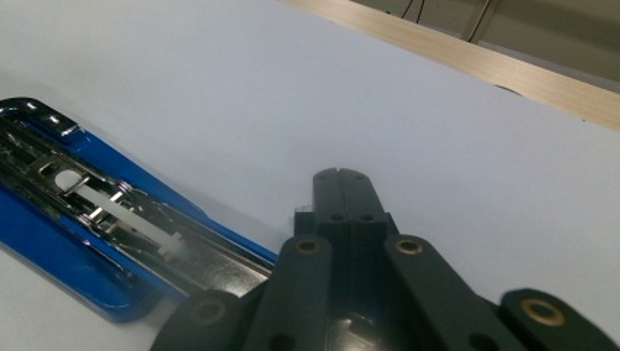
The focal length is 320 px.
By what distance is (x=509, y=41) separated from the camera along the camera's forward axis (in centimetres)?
117.8

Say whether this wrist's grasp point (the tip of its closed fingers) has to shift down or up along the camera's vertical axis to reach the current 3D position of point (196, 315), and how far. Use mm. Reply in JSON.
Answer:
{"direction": "down", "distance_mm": 17}

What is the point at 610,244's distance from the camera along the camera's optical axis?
153 millimetres

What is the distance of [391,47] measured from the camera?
0.834 ft

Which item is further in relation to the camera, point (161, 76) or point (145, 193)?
point (161, 76)

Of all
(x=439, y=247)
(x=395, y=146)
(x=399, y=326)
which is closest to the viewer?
(x=399, y=326)

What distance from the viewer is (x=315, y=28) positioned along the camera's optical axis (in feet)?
0.87

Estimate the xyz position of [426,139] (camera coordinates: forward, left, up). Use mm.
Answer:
(189, -70, 21)

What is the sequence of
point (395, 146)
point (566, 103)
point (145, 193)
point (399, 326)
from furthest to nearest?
point (566, 103)
point (395, 146)
point (145, 193)
point (399, 326)

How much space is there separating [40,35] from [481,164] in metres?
0.31

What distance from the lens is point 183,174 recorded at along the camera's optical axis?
0.518ft

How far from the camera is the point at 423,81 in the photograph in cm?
22.8

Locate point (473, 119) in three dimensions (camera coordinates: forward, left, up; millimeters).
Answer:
(206, -106, 36)

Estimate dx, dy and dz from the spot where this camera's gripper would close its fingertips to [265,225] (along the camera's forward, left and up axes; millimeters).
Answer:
(31, 29, -16)

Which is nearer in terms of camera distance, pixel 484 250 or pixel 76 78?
pixel 484 250

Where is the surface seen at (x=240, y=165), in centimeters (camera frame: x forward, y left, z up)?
(16.5, 3.6, 0.5)

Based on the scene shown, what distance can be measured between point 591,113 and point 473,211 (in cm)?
18.7

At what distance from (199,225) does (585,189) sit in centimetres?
20.2

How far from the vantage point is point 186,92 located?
0.651ft

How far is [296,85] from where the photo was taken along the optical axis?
212 millimetres

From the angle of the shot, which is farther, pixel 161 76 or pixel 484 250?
pixel 161 76

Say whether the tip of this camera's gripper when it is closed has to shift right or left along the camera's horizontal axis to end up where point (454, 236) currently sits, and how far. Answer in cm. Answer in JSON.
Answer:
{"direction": "right", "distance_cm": 5.9}

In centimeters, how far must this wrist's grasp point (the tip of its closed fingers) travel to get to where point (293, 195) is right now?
4.6

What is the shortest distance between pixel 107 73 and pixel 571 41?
1425 millimetres

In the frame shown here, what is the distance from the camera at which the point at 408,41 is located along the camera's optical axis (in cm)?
30.7

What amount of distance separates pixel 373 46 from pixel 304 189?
6.12 inches

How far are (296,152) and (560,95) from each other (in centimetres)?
24.7
